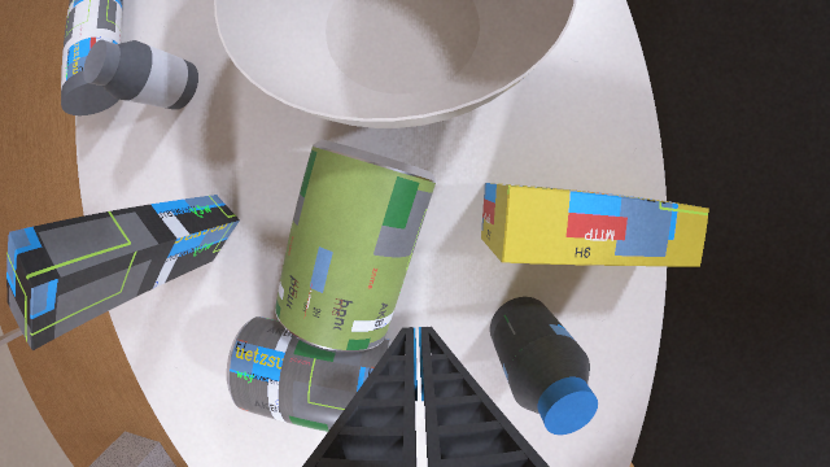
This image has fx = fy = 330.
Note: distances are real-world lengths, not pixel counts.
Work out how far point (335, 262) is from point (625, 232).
15.7 cm
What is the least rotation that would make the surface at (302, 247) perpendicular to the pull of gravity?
32°
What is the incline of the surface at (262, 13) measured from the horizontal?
74°
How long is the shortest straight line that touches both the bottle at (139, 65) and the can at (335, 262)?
14.0 cm
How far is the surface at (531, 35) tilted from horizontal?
72°
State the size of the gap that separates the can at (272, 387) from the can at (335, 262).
0.5 cm
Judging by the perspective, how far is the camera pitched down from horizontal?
80°
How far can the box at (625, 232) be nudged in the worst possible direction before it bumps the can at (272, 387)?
9.0 cm
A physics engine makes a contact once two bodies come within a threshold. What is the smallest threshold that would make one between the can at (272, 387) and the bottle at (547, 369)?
6.9 cm
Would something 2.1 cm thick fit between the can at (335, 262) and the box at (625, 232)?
Yes
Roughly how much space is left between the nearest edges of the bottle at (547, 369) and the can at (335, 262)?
7.4 cm
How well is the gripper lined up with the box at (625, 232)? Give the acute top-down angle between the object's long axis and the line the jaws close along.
4°
